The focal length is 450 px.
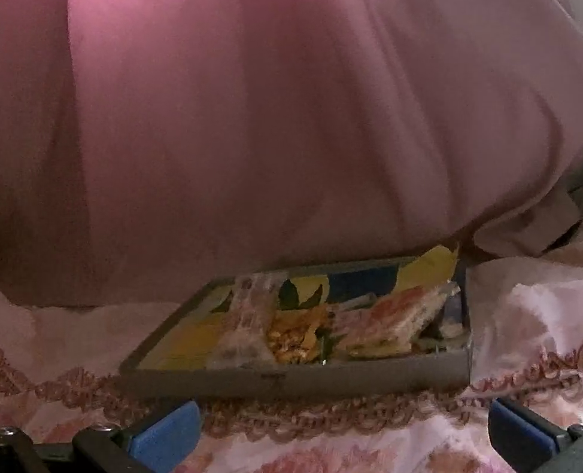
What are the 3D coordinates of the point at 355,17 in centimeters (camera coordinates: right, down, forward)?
(7.3, -28.0, 51.4)

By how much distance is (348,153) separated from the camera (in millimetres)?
618

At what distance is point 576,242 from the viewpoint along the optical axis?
48.3 centimetres

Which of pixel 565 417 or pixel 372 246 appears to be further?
pixel 372 246

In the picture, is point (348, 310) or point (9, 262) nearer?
point (348, 310)

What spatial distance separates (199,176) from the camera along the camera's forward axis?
2.461ft

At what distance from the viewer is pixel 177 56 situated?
27.31 inches

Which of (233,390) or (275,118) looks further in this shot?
(275,118)

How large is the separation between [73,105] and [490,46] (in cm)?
72.1

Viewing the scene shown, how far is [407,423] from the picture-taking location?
304 mm

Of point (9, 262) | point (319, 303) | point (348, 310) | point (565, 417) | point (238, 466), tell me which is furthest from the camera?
point (9, 262)

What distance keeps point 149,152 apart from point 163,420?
2.301 ft

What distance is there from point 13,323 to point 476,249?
701 mm

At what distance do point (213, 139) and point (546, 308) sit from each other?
1.886ft

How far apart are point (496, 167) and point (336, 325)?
28.8cm

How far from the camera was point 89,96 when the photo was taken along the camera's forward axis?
70.6cm

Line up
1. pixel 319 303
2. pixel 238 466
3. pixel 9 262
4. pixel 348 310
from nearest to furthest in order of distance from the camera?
pixel 238 466, pixel 348 310, pixel 319 303, pixel 9 262

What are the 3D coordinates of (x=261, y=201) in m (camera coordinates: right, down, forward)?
(-0.050, -0.057, 0.733)

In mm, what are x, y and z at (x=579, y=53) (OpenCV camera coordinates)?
(352, -248, 448)

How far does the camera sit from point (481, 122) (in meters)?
0.510

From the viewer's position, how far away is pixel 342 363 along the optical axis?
1.154 feet

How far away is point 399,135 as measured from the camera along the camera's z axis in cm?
54.6

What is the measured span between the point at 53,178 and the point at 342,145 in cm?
60.5
